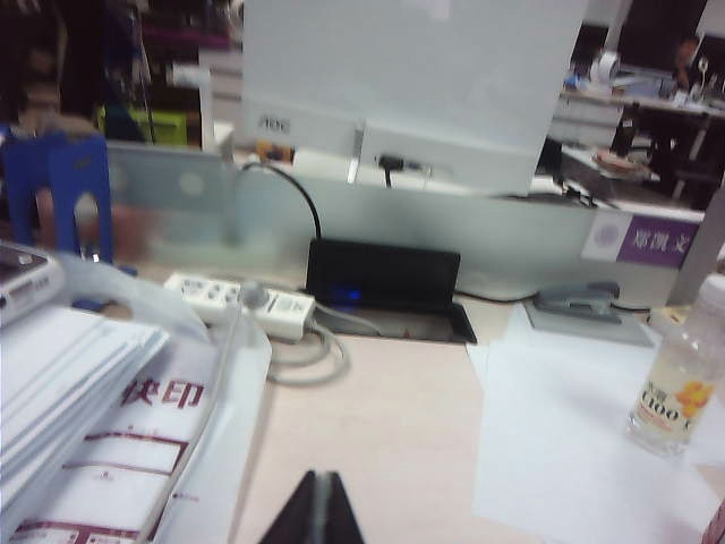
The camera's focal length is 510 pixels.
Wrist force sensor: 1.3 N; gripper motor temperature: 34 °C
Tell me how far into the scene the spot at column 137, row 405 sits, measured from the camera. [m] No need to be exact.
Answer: 0.48
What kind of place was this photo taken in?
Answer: an office with desks
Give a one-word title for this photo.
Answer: Workspace
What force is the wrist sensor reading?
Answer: The wrist force sensor reads 1.3 N.
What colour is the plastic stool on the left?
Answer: The stool is blue.
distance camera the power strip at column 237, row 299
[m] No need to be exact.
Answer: 0.64
